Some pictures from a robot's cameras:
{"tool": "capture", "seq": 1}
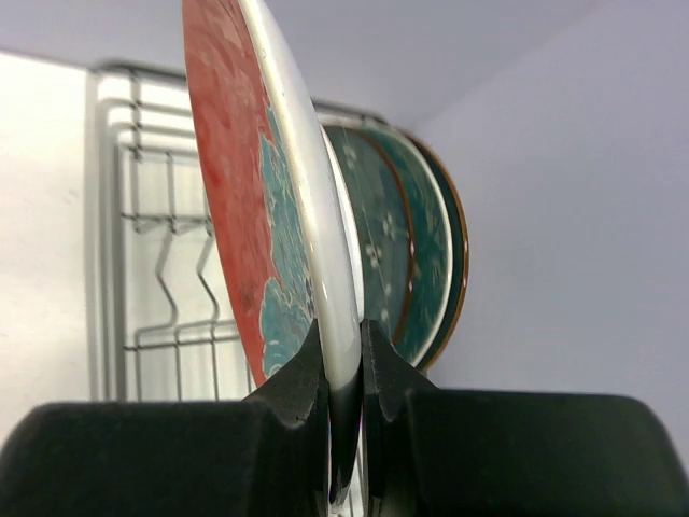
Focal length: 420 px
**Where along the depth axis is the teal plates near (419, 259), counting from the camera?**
0.273 m

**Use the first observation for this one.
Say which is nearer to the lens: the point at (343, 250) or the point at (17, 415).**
The point at (343, 250)

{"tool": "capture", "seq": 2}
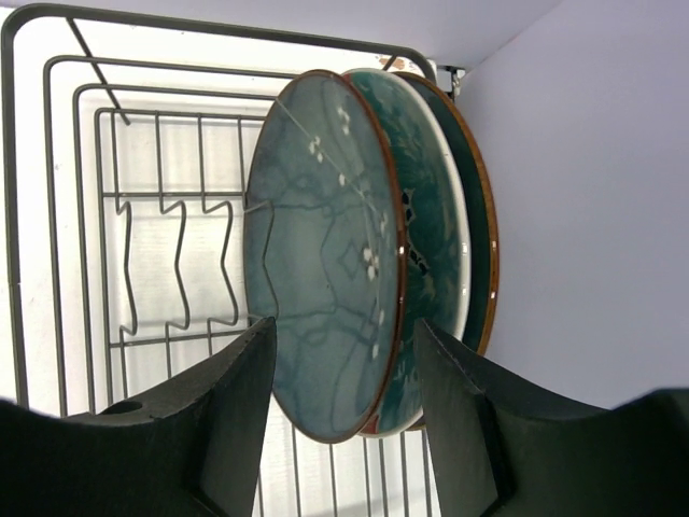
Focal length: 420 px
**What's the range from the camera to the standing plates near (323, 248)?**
0.242 m

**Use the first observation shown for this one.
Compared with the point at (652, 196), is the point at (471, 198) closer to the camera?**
No

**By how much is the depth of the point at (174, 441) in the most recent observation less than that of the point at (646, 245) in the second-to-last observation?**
0.277 m

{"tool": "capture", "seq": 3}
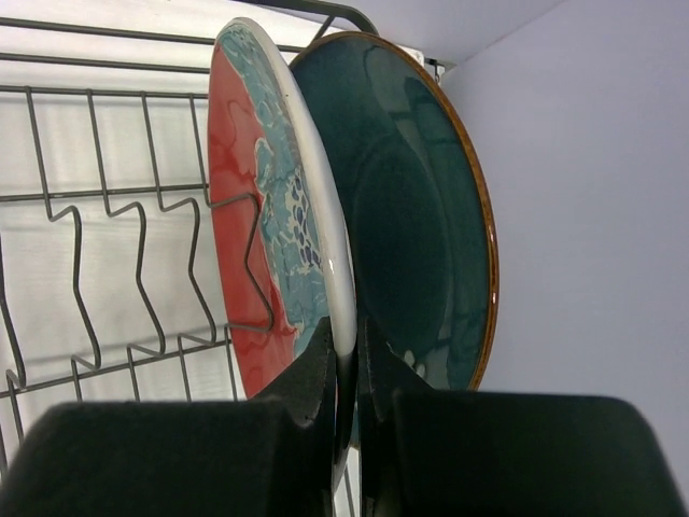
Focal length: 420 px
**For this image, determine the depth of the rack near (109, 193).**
0.278 m

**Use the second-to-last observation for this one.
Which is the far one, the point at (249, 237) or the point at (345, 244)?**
The point at (249, 237)

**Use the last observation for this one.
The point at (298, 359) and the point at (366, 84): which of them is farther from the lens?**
The point at (366, 84)

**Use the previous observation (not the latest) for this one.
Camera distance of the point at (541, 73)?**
0.362 m

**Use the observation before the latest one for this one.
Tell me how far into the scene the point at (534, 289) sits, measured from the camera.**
0.378 m

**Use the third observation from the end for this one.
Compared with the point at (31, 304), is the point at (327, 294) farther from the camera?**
No

